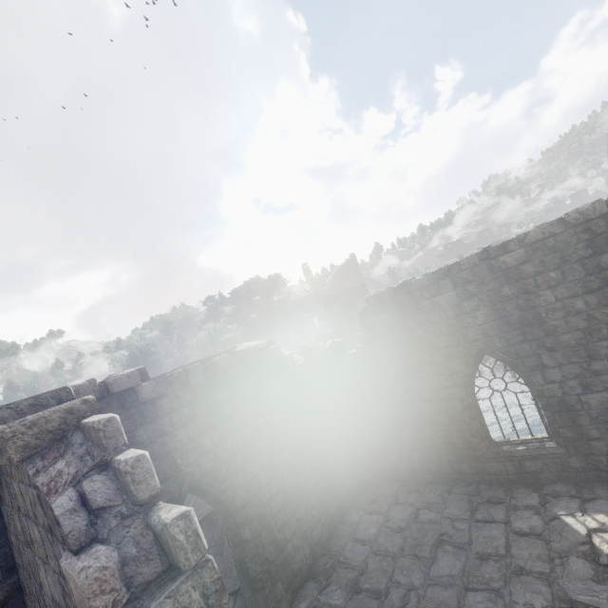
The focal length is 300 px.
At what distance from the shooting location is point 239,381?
28.9ft

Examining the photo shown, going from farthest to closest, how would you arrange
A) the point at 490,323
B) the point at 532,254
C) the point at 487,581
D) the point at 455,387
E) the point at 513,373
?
the point at 513,373 > the point at 455,387 > the point at 490,323 > the point at 532,254 > the point at 487,581

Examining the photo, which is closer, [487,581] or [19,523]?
[19,523]

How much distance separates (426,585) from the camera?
7.07 m

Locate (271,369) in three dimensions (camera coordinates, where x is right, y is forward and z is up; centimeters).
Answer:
(-107, 992, -212)

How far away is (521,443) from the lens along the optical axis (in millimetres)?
9102

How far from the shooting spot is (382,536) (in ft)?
29.3

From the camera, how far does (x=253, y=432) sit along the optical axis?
852cm

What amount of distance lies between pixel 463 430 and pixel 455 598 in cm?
433

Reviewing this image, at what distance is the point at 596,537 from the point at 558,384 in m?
3.37

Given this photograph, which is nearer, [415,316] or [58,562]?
[58,562]

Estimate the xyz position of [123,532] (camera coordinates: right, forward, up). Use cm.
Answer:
(-138, 232, -174)

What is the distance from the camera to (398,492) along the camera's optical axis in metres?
10.6

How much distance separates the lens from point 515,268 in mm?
8367

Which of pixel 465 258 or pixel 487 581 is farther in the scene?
pixel 465 258

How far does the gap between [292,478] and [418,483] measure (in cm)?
481

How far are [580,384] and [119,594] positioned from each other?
10382mm

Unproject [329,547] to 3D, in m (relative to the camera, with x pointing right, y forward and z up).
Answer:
(0.76, 9.20, -7.37)

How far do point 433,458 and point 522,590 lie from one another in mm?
4195

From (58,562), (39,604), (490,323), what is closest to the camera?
(58,562)

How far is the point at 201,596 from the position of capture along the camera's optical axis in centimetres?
220

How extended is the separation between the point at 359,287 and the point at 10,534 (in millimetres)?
36363

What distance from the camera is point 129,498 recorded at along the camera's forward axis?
2.46 metres
